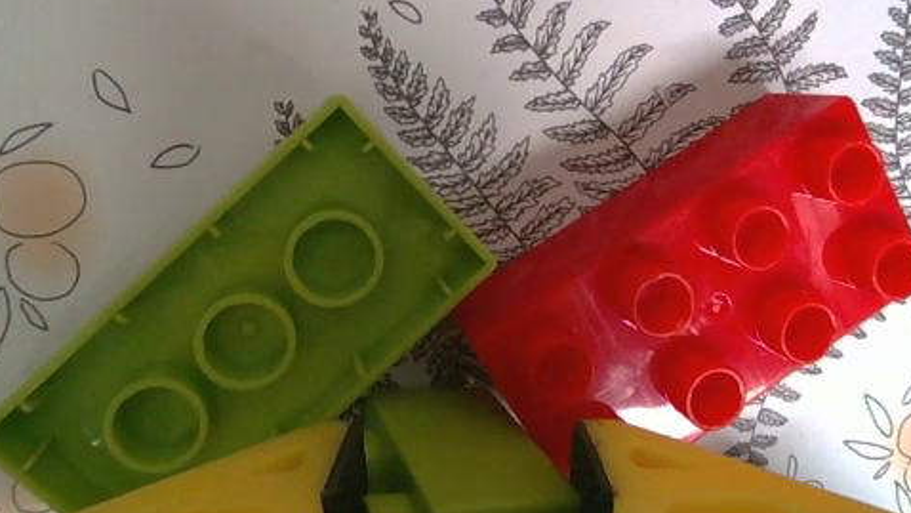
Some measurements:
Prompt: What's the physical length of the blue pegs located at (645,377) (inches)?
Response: No blue pegs in view.

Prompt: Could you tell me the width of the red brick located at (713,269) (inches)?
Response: 1.4

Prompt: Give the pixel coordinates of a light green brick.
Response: (465,498)

